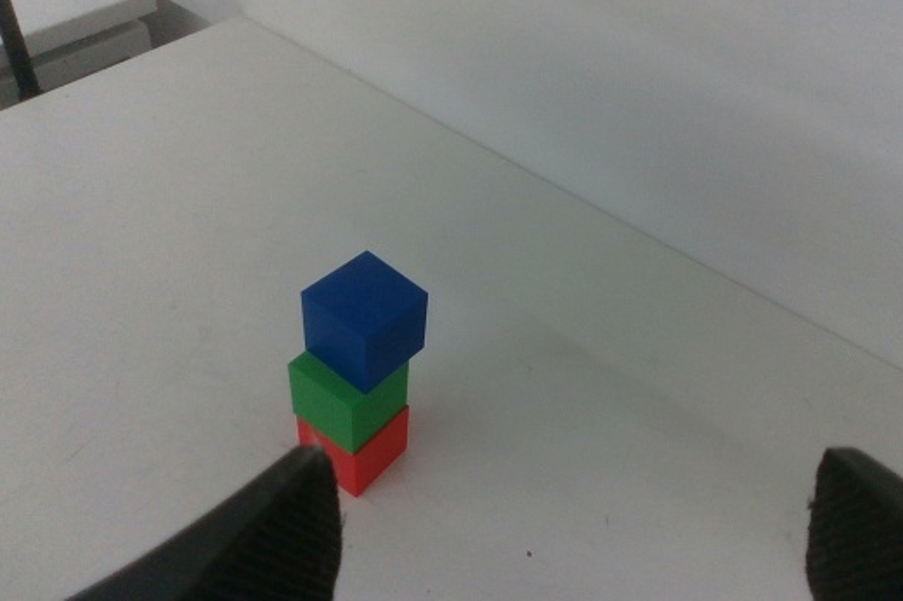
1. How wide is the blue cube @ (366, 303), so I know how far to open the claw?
approx. 7.0 centimetres
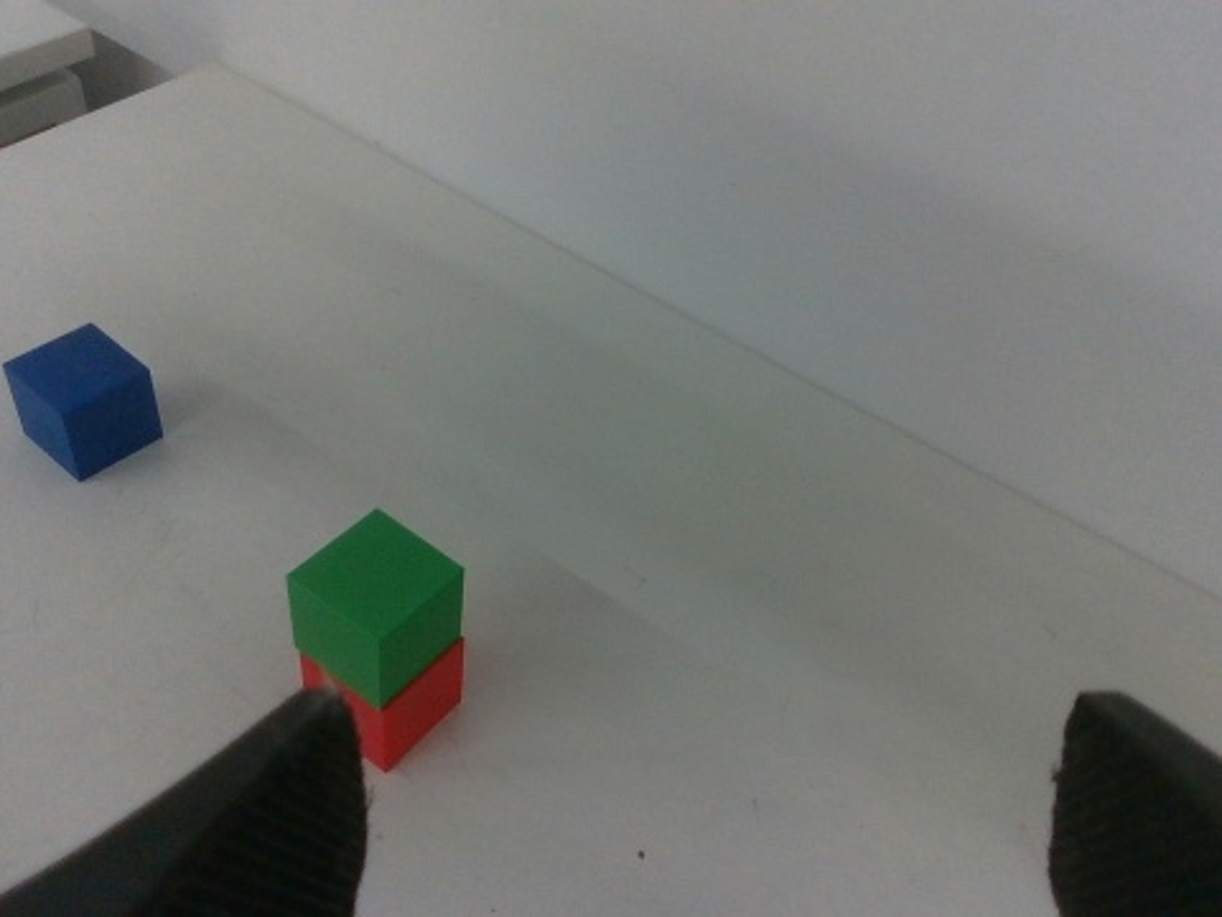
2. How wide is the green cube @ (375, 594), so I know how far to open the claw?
approx. 7.0 centimetres
